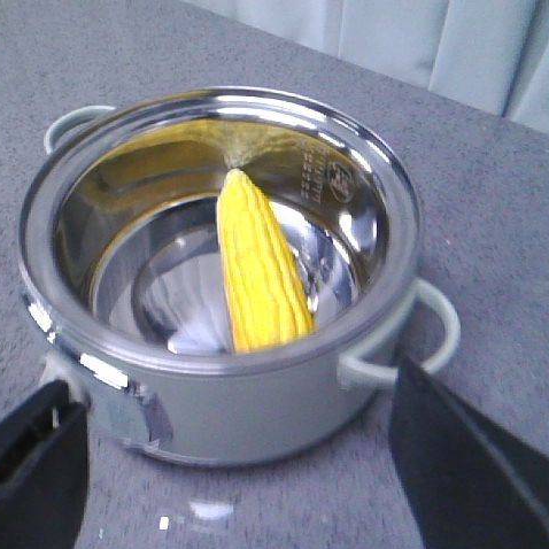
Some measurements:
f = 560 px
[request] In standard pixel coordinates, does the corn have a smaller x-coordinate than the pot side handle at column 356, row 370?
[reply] Yes
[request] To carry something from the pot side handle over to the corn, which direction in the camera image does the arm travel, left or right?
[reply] Left
